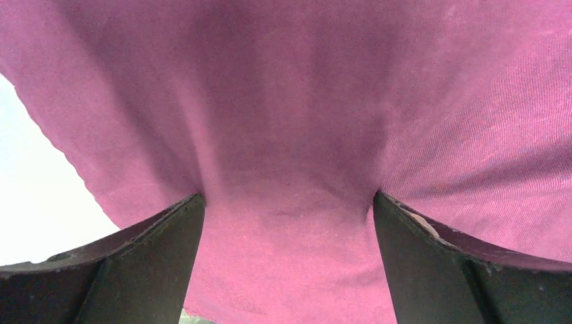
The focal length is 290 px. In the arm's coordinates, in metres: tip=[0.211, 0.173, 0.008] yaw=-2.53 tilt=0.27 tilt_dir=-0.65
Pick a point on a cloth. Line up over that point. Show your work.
Cloth: pixel (291, 104)
Where the gripper would land: (287, 196)
Gap right in the picture ~ 0.002 m
Gap up in the picture ~ 0.051 m
Picture right, in the arm's axes = (cos(yaw), sin(yaw)) = (cos(-2.53), sin(-2.53)) = (-0.819, -0.574)
Picture up, in the arm's axes = (-sin(yaw), cos(yaw)) = (0.574, -0.819)
Move = gap right * picture right + gap up * picture up = 0.002 * (-0.819, -0.574) + 0.051 * (0.574, -0.819) = (0.028, -0.043) m
Target = tip + move = (0.211, 0.173) + (0.028, -0.043) = (0.239, 0.130) m
Distance to move = sqrt(0.028**2 + (-0.043)**2) = 0.051 m
Lined up already (within 0.02 m)? 0.051 >= 0.02, so no
